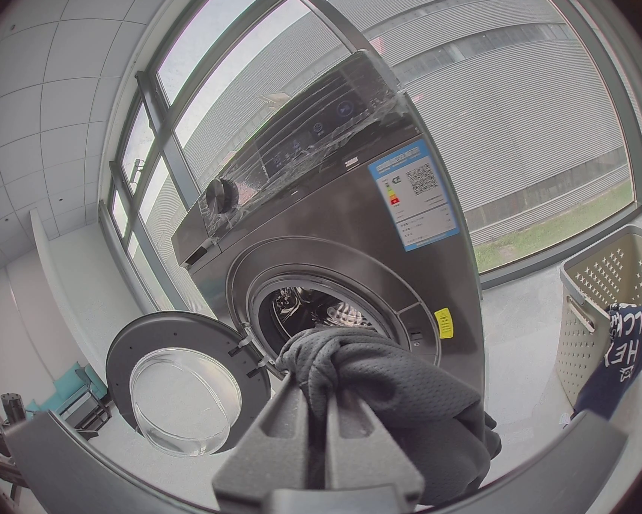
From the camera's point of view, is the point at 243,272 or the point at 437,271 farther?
the point at 243,272

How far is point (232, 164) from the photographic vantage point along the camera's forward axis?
0.278m

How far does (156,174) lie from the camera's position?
4.995 feet

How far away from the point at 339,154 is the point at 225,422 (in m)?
0.571

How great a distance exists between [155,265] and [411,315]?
295.9 cm

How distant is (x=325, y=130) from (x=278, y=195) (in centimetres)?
10.6

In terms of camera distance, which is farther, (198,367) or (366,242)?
(198,367)

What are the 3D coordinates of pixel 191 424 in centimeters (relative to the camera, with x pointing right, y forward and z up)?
(-30.7, 31.6, -40.5)

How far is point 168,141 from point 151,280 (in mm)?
2242

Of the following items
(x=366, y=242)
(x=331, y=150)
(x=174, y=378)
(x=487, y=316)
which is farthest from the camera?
(x=487, y=316)

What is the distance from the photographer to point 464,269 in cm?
20.6

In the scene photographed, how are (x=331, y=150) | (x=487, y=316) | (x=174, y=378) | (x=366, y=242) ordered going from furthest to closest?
1. (x=487, y=316)
2. (x=174, y=378)
3. (x=366, y=242)
4. (x=331, y=150)

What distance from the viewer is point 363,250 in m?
0.251

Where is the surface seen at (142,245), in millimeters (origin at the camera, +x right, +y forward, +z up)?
(-2402, 2032, 165)

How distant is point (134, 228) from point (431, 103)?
3.355 metres

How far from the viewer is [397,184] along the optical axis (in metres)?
0.202

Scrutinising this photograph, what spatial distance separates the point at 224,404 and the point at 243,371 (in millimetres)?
95

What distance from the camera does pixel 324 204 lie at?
0.801 ft

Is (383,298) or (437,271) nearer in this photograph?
(437,271)

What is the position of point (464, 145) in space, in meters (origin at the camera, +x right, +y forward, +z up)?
(0.674, 0.715, 0.518)

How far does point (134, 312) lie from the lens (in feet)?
8.633

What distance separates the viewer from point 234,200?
290 millimetres

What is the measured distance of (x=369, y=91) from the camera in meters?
0.165
